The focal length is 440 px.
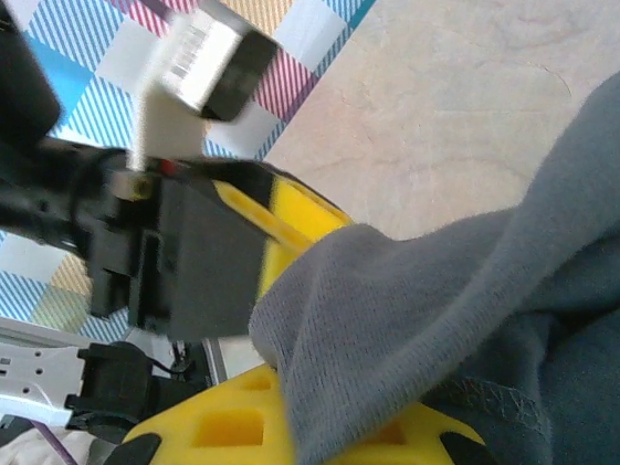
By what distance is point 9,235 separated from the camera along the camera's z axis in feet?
2.048

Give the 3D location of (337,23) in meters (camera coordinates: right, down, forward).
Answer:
(0.041, -0.312, 0.640)

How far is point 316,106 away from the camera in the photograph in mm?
588

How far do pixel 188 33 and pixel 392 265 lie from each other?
135 millimetres

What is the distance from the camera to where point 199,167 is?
0.182 metres

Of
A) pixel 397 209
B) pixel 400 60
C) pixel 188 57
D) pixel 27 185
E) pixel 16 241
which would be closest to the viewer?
pixel 188 57

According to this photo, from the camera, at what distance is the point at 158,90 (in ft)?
0.563

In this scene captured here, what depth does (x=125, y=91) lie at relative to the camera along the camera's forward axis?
580mm

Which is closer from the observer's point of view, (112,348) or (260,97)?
(112,348)

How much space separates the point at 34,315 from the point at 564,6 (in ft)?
2.686

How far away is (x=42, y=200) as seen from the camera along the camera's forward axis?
196 mm

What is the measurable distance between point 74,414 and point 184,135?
33.3 centimetres

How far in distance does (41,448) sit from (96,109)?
1.639 feet

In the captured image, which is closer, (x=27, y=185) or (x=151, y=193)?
(x=151, y=193)

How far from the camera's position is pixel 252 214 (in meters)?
0.150

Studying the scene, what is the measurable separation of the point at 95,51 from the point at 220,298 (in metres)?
0.531

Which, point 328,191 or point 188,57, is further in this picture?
point 328,191

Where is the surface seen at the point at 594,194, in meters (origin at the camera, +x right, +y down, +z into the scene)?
(0.049, -0.007, 0.076)

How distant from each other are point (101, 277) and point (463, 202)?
27.3cm

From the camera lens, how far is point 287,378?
7.2 centimetres

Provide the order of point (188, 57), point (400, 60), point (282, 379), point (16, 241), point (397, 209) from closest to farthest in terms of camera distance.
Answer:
point (282, 379) < point (188, 57) < point (397, 209) < point (400, 60) < point (16, 241)

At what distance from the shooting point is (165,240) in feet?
0.509

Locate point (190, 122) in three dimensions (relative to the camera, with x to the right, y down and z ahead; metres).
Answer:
(-0.054, -0.050, 0.194)
